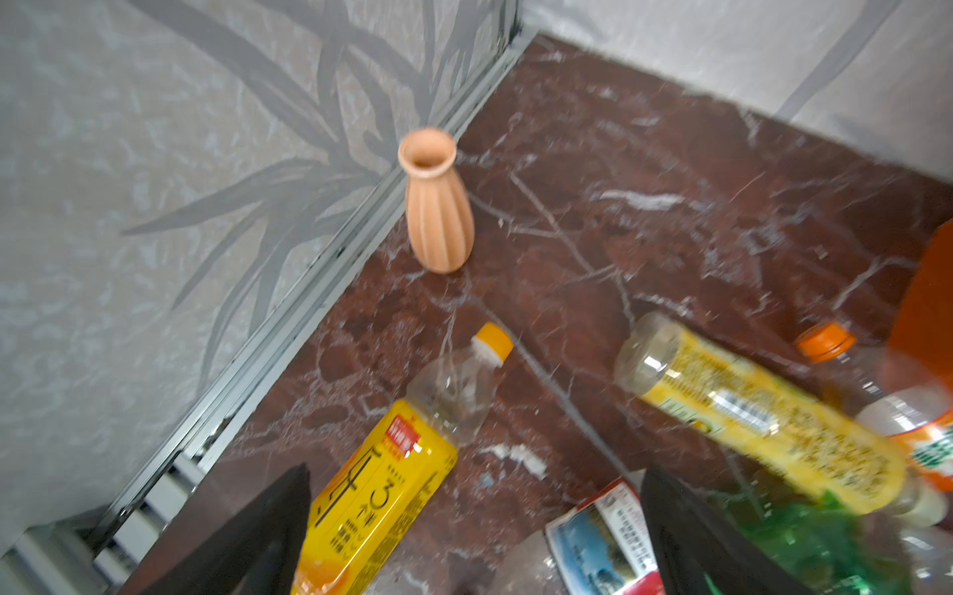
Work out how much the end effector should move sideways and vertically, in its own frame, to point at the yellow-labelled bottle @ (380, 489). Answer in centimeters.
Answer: left 5.8 centimeters and down 11.2 centimeters
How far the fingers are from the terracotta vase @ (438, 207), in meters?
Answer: 0.193 meters
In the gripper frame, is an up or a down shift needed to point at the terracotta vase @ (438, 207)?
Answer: up
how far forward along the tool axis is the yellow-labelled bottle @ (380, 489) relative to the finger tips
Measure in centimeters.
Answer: 7.9 centimeters
